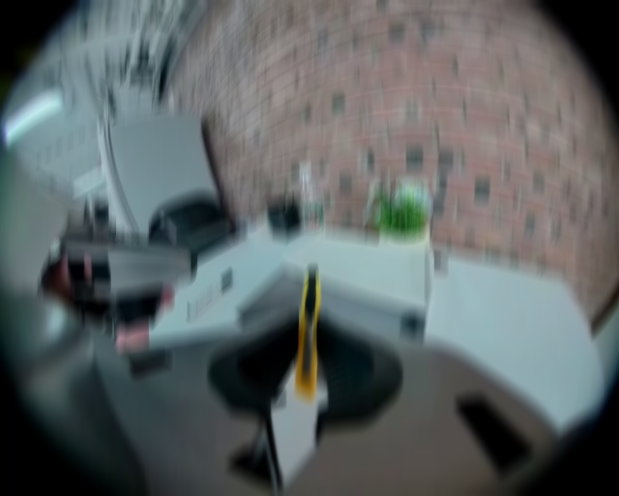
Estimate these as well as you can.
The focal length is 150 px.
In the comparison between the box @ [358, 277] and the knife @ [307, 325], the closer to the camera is the knife.
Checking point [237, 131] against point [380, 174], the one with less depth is point [380, 174].
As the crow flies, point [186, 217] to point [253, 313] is 705 millimetres.
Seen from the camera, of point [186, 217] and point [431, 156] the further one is point [186, 217].
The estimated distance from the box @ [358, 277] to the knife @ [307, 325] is 129 millimetres.
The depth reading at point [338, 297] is 249 millimetres.
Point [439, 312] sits 185 millimetres from the camera.
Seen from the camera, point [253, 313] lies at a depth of 216 millimetres.
